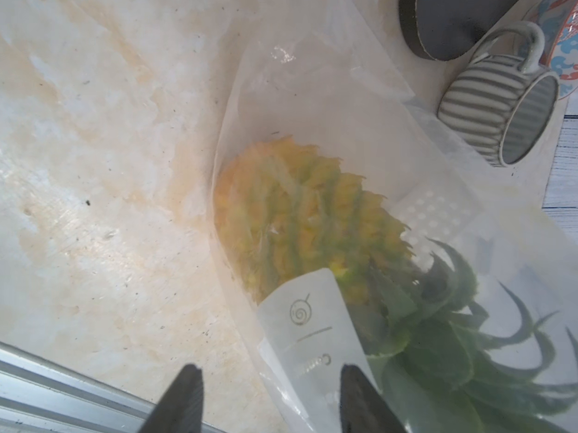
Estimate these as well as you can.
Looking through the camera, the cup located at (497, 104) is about 28.9 centimeters away.
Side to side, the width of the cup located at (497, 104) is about 9.9 centimeters.
